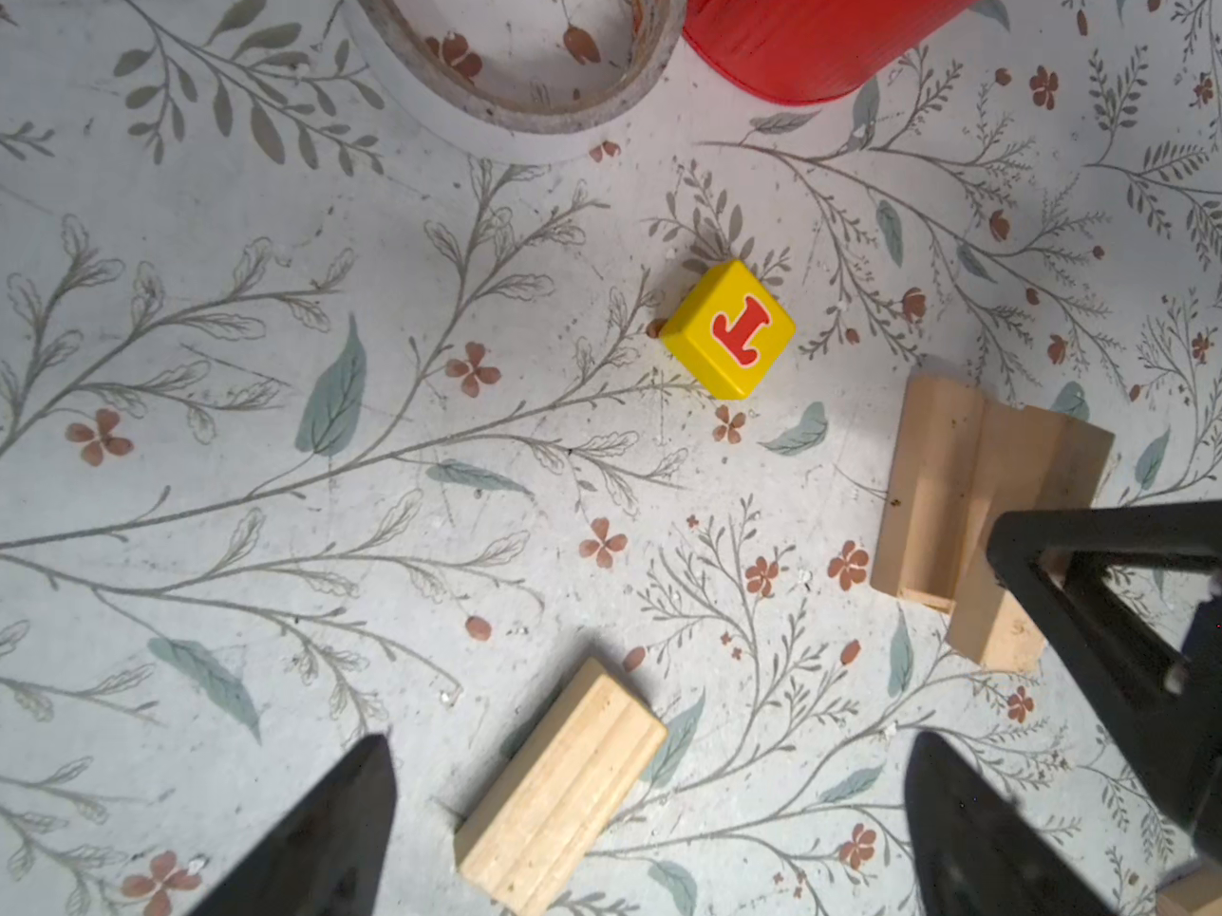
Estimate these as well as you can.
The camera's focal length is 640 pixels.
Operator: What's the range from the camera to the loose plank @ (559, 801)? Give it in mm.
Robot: 180 mm
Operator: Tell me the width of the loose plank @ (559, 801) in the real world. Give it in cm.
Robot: 3.3 cm
